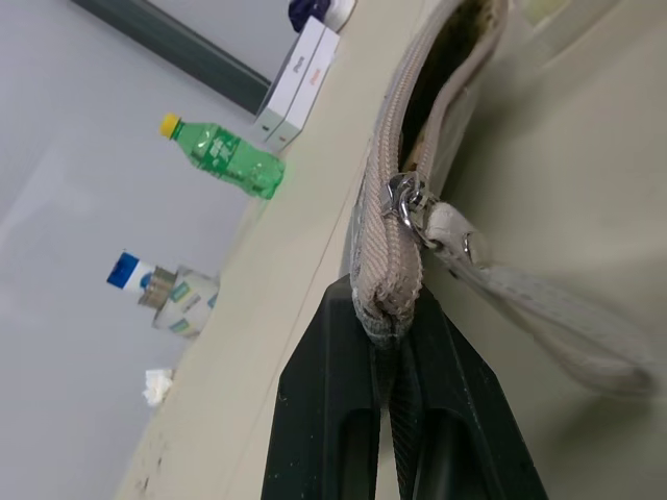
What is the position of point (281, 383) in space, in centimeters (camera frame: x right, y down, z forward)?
(-0.8, 2.1, 6.4)

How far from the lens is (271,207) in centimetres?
50.0

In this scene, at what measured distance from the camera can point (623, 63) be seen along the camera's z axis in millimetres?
132

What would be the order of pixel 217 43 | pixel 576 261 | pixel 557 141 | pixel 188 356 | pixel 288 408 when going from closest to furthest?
pixel 288 408 → pixel 576 261 → pixel 557 141 → pixel 188 356 → pixel 217 43

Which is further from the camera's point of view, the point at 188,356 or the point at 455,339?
the point at 188,356

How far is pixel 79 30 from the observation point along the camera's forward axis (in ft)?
2.637

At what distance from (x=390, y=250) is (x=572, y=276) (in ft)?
0.222

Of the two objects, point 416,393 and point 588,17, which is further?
point 588,17

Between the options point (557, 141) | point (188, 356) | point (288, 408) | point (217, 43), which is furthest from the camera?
point (217, 43)

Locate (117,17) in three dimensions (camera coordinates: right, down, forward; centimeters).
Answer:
(-42.2, -46.1, 79.8)

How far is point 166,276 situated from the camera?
525mm

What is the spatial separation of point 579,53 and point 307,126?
0.395 m

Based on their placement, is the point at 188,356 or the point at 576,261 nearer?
the point at 576,261

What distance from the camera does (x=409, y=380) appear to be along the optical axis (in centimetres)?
6.3

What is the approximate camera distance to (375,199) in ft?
0.252

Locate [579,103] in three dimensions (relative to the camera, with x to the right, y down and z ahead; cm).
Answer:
(8.6, -5.2, 14.2)

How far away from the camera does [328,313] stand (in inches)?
2.82

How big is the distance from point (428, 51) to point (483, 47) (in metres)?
0.036

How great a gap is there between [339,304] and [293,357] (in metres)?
0.013

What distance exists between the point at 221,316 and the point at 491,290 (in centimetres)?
43.6

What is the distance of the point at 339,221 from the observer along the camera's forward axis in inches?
11.80

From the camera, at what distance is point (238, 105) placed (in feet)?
3.053

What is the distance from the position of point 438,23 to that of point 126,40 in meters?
0.936
